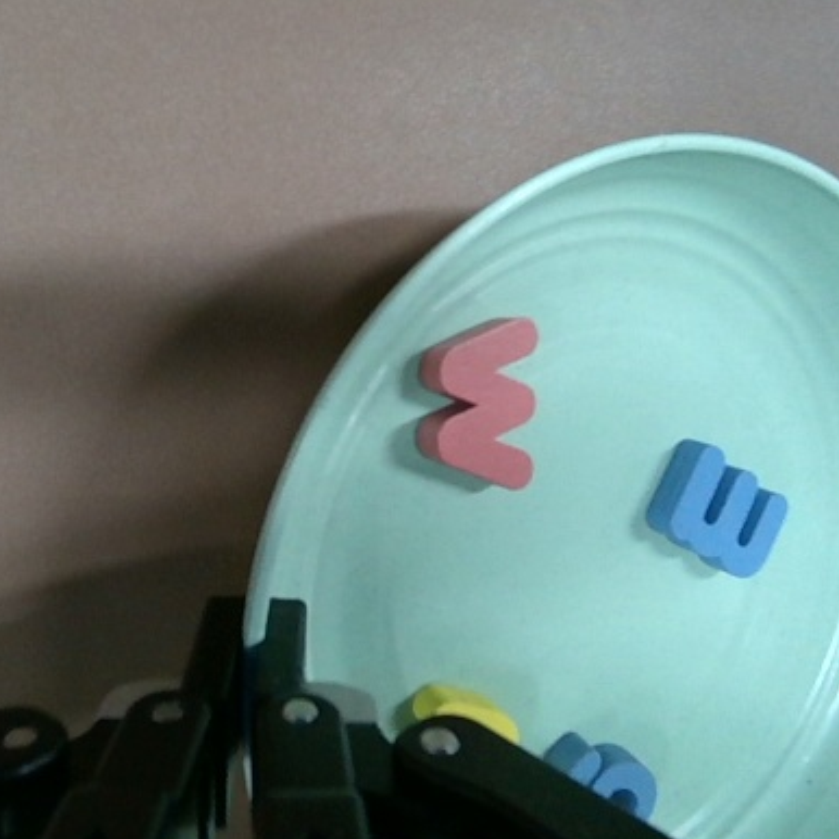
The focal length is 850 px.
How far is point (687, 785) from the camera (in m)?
0.199
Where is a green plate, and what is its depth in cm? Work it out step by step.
Location: (718, 296)
Edges: (548, 745), (786, 154)
Span in pixels = sqrt((786 - 548)^2 + (745 - 154)^2) = 637 px
Actual span ≈ 13.1 cm
Depth = focal length * actual span / span in pixels = 850 * 13.1 / 637 = 17.5 cm
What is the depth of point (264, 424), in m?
0.191
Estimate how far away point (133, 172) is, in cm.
17.7
